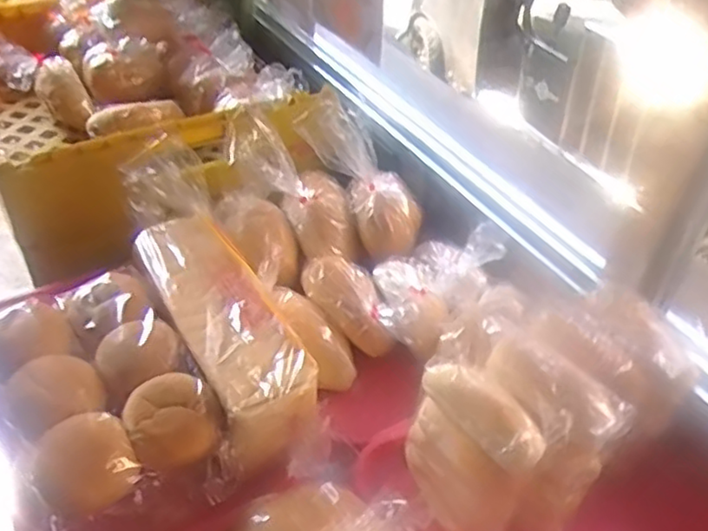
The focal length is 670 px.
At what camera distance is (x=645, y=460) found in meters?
0.636

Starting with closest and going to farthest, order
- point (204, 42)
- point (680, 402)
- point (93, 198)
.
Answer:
1. point (680, 402)
2. point (93, 198)
3. point (204, 42)

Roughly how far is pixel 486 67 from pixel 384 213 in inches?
69.54

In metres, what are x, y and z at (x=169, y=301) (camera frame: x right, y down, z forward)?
(-0.198, 0.039, 0.719)

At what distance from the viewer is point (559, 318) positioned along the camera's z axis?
65.6 cm

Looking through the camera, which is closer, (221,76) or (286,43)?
(221,76)

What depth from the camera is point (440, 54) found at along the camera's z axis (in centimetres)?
270.7

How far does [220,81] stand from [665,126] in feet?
5.089

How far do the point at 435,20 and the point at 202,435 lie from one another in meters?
2.288

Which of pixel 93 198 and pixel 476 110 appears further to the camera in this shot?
pixel 476 110

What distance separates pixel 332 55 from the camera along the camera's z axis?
118.2 centimetres

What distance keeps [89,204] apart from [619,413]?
0.708m

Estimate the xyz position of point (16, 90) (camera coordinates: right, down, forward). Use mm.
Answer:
(-506, -261, 1026)

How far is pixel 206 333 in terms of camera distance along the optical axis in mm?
679

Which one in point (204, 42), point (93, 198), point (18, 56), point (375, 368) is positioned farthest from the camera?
point (204, 42)

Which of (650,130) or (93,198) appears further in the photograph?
(650,130)

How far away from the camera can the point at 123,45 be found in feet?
3.594

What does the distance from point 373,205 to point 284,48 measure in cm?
71.7

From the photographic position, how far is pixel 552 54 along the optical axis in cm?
220.4

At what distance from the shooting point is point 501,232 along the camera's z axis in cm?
79.6

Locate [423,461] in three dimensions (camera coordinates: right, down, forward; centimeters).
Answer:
(6.8, 19.0, 64.1)

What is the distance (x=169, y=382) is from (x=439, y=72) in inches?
95.00

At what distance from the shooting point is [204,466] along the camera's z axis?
0.600m
